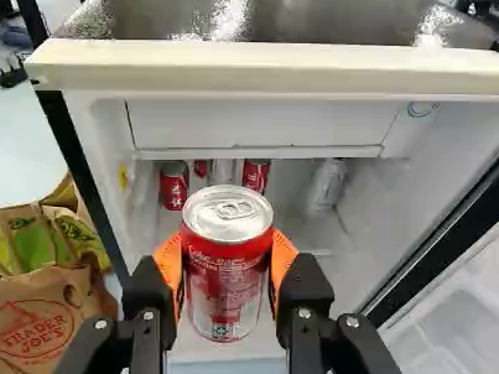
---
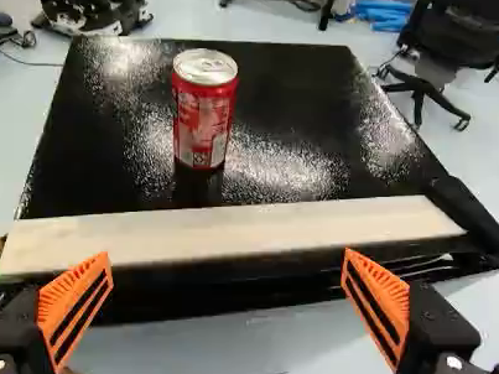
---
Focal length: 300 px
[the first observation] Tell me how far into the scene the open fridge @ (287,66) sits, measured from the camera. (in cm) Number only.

23.7

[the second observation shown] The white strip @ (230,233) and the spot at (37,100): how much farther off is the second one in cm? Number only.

118.9

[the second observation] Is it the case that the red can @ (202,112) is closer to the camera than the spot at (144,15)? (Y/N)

Y.

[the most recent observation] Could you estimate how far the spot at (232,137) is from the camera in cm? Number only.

35.7

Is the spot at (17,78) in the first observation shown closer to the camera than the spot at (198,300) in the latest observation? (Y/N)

N.

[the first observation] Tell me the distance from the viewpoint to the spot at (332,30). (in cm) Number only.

30.8

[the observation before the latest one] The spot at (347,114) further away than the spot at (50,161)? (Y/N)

N.

